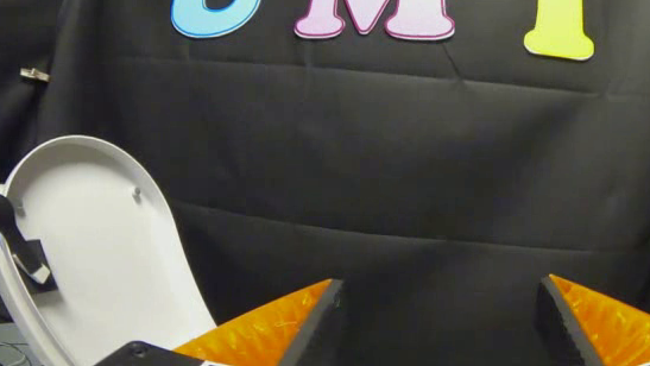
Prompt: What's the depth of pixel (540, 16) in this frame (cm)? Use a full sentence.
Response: Looking through the camera, pixel (540, 16) is about 66 cm away.

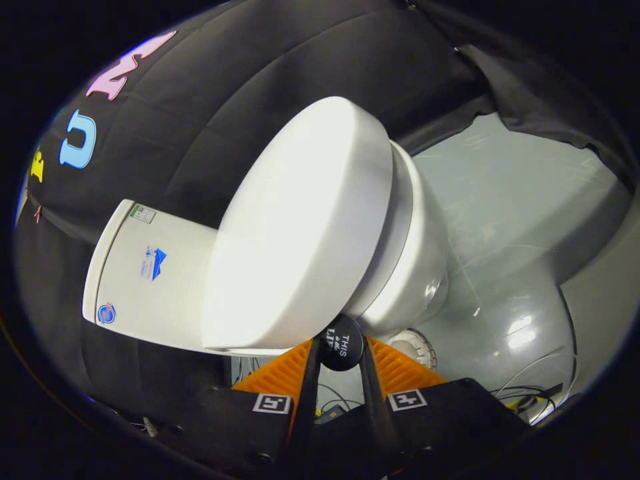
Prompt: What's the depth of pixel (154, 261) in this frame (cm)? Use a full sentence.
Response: Looking through the camera, pixel (154, 261) is about 37 cm away.

